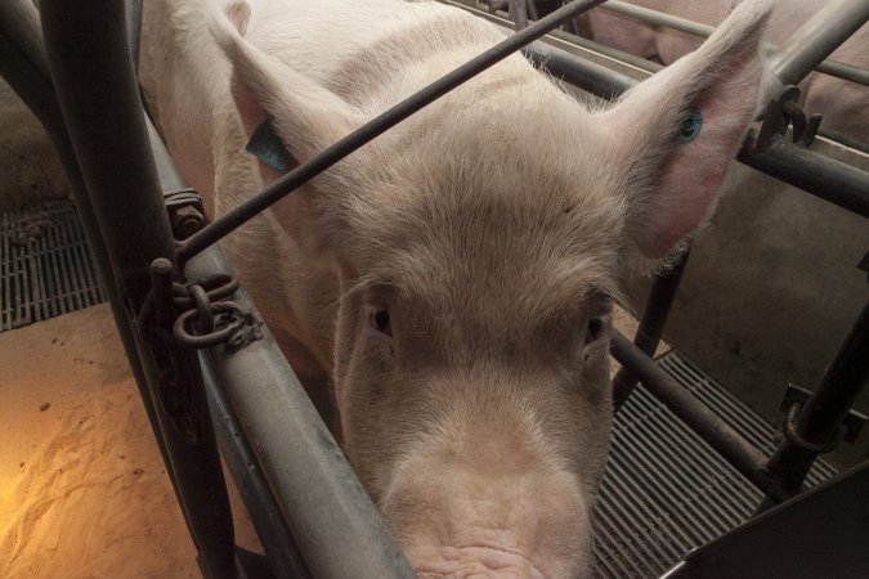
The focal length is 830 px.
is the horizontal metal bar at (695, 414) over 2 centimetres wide Yes.
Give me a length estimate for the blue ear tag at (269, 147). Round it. 4 centimetres.
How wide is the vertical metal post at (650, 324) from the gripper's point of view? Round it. 3 centimetres.
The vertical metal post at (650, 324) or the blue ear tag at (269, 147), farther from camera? The vertical metal post.
